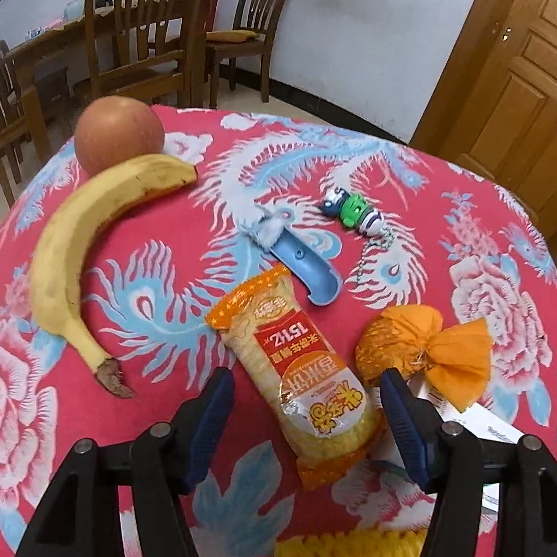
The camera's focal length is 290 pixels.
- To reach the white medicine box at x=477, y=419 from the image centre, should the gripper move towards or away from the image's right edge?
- towards
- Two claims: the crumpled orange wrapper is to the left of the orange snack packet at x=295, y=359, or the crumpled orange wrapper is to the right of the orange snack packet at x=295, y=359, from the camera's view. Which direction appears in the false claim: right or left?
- left
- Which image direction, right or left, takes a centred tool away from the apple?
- right
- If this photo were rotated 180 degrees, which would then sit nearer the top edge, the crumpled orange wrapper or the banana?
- the crumpled orange wrapper
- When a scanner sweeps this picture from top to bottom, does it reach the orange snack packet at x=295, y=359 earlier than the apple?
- no
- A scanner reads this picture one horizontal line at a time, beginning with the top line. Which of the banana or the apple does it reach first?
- the apple
